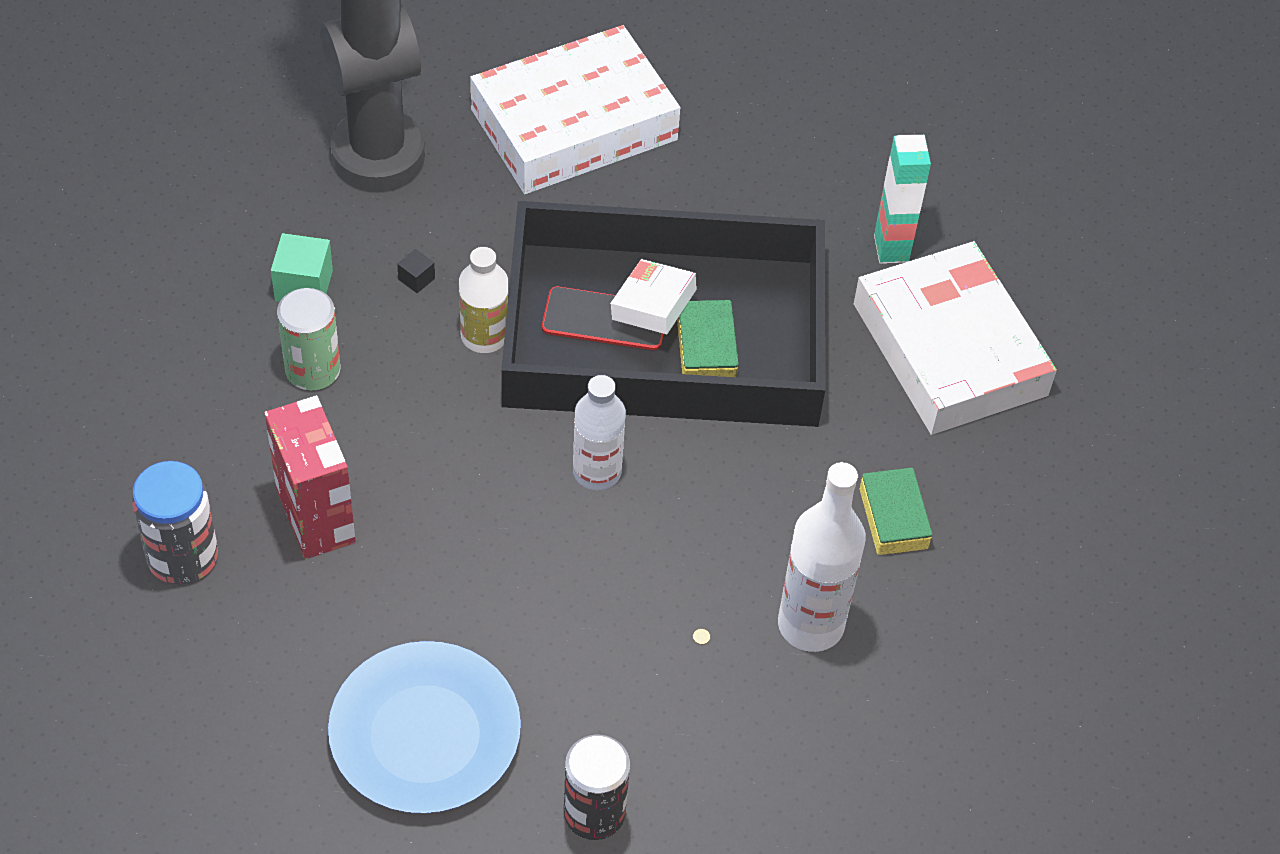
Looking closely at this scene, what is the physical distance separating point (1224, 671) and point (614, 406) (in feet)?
2.454

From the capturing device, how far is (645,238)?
9.352ft

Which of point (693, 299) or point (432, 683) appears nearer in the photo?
point (432, 683)

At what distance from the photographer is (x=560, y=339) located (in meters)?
2.789

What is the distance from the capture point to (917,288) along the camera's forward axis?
109.99 inches

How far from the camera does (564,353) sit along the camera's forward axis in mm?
2777

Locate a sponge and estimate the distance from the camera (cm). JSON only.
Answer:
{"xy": [708, 339], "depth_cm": 275.6}

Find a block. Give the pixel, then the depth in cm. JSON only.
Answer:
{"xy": [301, 265], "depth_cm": 276.5}

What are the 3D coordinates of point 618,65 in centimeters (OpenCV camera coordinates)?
(-2.8, -47.0, 297.3)

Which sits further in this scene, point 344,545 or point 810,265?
point 810,265

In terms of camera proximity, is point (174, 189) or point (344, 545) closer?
point (344, 545)

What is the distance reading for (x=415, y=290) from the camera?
2.820 metres

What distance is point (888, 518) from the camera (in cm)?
262.7

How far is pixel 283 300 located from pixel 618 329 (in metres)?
0.412

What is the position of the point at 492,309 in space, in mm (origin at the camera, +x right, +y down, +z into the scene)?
(-175, -139, 2709)

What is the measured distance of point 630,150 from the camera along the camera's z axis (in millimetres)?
2957

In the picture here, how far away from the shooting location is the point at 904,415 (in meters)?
2.751

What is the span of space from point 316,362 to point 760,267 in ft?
1.890

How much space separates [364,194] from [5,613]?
0.719 m
